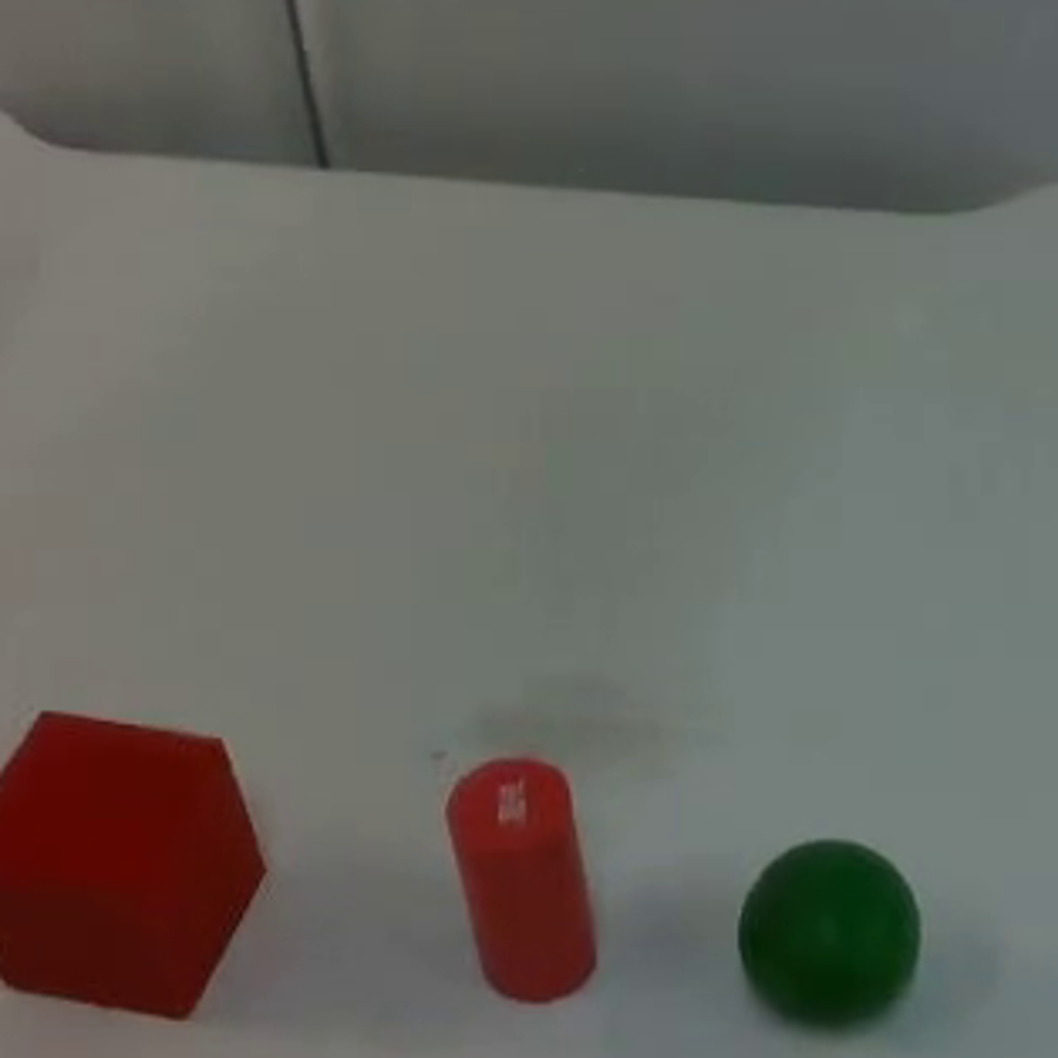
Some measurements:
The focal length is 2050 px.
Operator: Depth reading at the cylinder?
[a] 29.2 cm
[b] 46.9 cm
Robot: b
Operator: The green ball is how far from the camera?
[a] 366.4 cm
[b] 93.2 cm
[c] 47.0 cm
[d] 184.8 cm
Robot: c
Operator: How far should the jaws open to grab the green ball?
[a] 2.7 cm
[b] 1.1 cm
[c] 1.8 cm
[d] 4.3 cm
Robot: d
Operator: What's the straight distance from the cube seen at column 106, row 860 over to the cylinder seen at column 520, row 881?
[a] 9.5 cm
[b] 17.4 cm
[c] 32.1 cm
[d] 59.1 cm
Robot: a
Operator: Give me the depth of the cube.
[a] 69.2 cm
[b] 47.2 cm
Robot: b
